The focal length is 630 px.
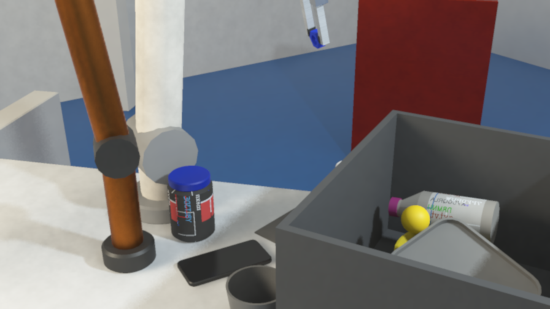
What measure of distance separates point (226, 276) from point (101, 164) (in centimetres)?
25.7

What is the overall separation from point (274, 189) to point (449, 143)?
0.383m

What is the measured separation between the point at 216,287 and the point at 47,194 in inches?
18.21

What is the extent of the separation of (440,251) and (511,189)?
0.188 m

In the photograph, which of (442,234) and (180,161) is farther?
(180,161)

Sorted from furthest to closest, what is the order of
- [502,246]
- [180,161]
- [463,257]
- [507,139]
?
[180,161] → [502,246] → [507,139] → [463,257]

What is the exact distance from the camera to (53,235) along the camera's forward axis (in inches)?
42.80

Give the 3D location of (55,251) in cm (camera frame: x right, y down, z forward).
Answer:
(-36.5, 16.2, 104.1)

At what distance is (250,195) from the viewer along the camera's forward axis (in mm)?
1207

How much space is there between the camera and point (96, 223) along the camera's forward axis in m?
1.120

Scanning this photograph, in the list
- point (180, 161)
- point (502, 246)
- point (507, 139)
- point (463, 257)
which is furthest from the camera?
point (180, 161)

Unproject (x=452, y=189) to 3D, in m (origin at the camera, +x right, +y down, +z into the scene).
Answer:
(0.285, 0.057, 1.003)

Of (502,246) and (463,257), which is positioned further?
(502,246)

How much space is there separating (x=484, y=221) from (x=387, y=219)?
217mm

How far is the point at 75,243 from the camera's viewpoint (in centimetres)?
106.2

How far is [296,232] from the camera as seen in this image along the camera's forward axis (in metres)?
0.685

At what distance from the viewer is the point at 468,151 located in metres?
0.966

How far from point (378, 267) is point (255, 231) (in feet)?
1.534

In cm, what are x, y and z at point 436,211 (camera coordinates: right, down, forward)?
(23.8, 8.4, 92.3)

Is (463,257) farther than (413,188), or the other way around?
(413,188)

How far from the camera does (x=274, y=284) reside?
0.836m

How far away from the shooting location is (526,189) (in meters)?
0.945

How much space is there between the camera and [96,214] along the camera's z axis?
1.147 meters
